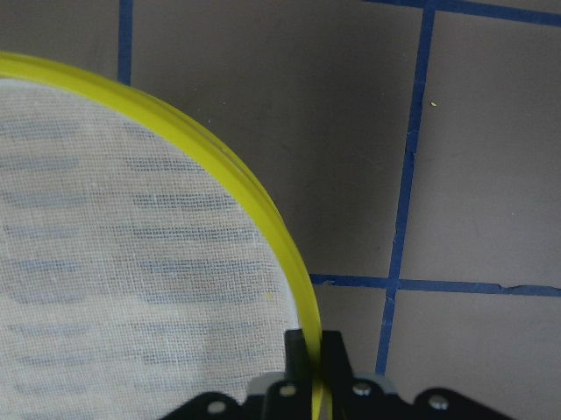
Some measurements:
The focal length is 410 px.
Could you estimate how far the point at (358, 238) is from the camera? Measure in centimeters. Tell me briefly.
Answer: Maybe 35.9 cm.
Given the point at (394, 336) and the point at (320, 26), return the one farther from the camera. Answer in a sentence.
Answer: The farther one is the point at (394, 336).
i need the depth for the point at (491, 80)
Measure in centimeters. Answer in a sentence.
Answer: The camera is 34.2 cm from the point at (491, 80).
What distance separates the point at (536, 238) from the camera? Measure in centimeters. Tell me briefly.
Answer: About 37.3 cm from the camera.
The point at (417, 91): less than 14 cm from camera? (yes/no)
Answer: no
What's the distance to the point at (334, 247) from the camera position? Measure in centimeters. Answer in a sentence.
Answer: The depth is 35.8 cm.
